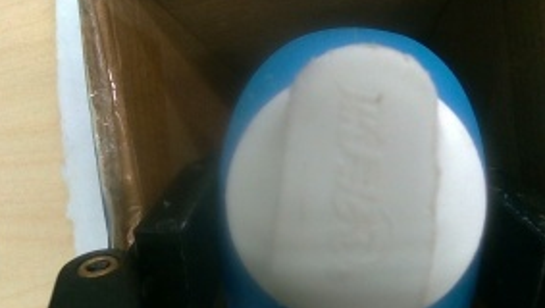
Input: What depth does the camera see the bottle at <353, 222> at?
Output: I'd say 6.4cm.
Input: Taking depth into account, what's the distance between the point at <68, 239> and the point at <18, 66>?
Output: ~12.8cm
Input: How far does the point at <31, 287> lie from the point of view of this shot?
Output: About 30.0cm.
